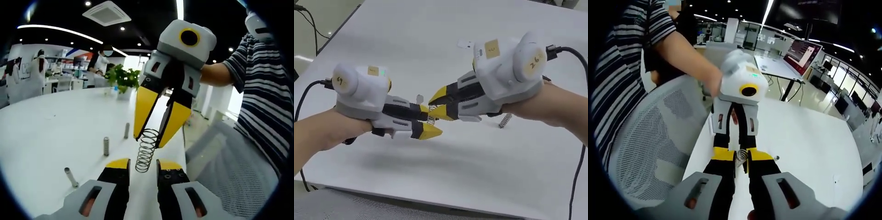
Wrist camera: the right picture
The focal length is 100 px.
The estimated depth of pixel <681, 102> from the camera is 25.0 centimeters.
Pixel <791, 54> has a depth from the camera of 55.1 centimeters.
From the lens, the spring located at <742, 157> is about 11.8 centimeters away.
The depth of pixel <799, 165> is 24.7 centimeters.
The scene depth at pixel <695, 62> is 18.4 centimeters.
The scene depth at pixel <769, 36> is 398.7 centimeters.
